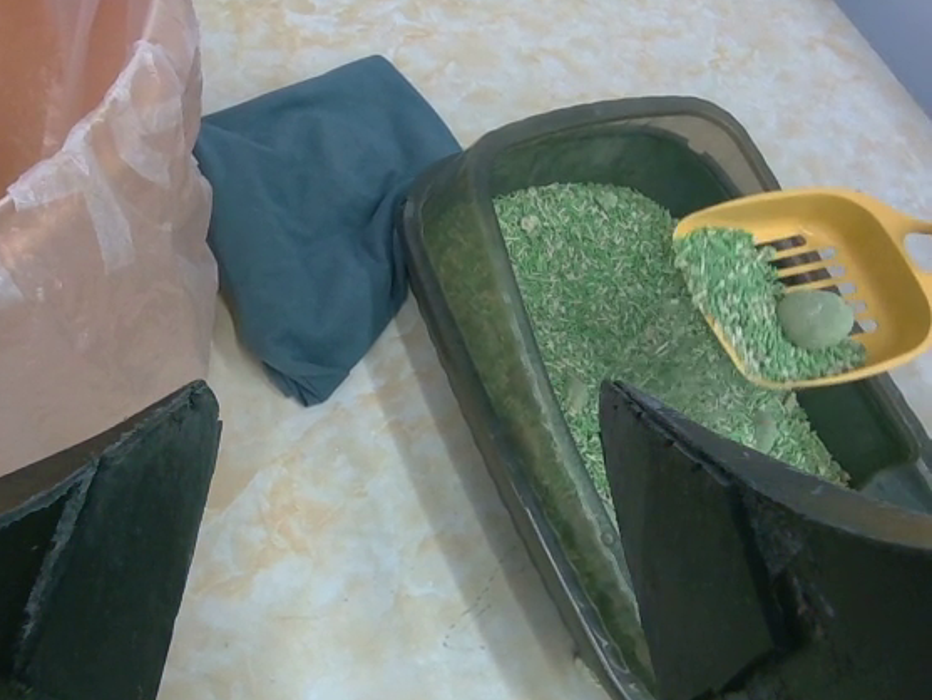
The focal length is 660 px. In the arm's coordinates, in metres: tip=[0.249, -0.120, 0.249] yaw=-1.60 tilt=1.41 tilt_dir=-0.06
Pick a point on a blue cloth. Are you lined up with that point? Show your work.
Blue cloth: pixel (308, 166)
Where the gripper would land if lowered vertically: (316, 569)
Gap right in the picture ≈ -0.028 m
Gap up in the picture ≈ 0.235 m
Picture right, in the arm's axes = (cos(yaw), sin(yaw)) = (cos(-1.60), sin(-1.60)) = (-0.029, -1.000)
Picture up, in the arm's axes = (-sin(yaw), cos(yaw)) = (1.000, -0.029)
Move = gap right × picture right + gap up × picture up = -0.028 × (-0.029, -1.000) + 0.235 × (1.000, -0.029) = (0.236, 0.021) m
Goal = tip + move = (0.249, -0.120) + (0.236, 0.021) = (0.485, -0.099) m
Length of the move = √(0.236² + 0.021²) = 0.237 m
Lined up (within 0.02 m)? 0.237 ≥ 0.02, so no
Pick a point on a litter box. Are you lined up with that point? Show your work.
Litter box: pixel (681, 153)
Where the gripper would land if lowered vertically: (316, 569)
Gap right in the picture ≈ 0.220 m
Gap up in the picture ≈ 0.264 m
Picture right, in the arm's axes = (cos(yaw), sin(yaw)) = (cos(-1.60), sin(-1.60)) = (-0.029, -1.000)
Picture up, in the arm's axes = (-sin(yaw), cos(yaw)) = (1.000, -0.029)
Move = gap right × picture right + gap up × picture up = 0.220 × (-0.029, -1.000) + 0.264 × (1.000, -0.029) = (0.258, -0.228) m
Goal = tip + move = (0.249, -0.120) + (0.258, -0.228) = (0.507, -0.348) m
Length of the move = √(0.258² + (-0.228)²) = 0.344 m
Lined up (within 0.02 m)? 0.344 ≥ 0.02, so no
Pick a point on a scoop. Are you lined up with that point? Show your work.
Scoop: pixel (837, 238)
Where the gripper would land if lowered vertically: (316, 569)
Gap right in the picture ≈ 0.247 m
Gap up in the picture ≈ 0.149 m
Picture right, in the arm's axes = (cos(yaw), sin(yaw)) = (cos(-1.60), sin(-1.60)) = (-0.029, -1.000)
Picture up, in the arm's axes = (-sin(yaw), cos(yaw)) = (1.000, -0.029)
Move = gap right × picture right + gap up × picture up = 0.247 × (-0.029, -1.000) + 0.149 × (1.000, -0.029) = (0.142, -0.251) m
Goal = tip + move = (0.249, -0.120) + (0.142, -0.251) = (0.391, -0.371) m
Length of the move = √(0.142² + (-0.251)²) = 0.288 m
Lined up (within 0.02 m)? 0.288 ≥ 0.02, so no
